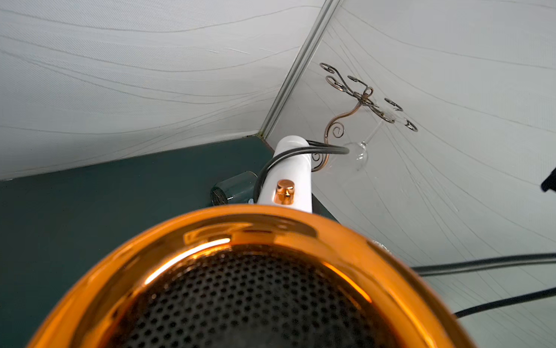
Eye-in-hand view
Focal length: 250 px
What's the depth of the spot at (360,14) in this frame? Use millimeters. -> 712 millimeters.
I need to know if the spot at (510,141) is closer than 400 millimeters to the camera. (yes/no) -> No.
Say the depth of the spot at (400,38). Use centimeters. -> 67.2 centimeters.
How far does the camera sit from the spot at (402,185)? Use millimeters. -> 734 millimeters.
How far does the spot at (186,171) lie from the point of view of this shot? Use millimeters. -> 620 millimeters.
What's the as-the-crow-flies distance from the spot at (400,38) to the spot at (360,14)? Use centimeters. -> 12.5 centimeters.
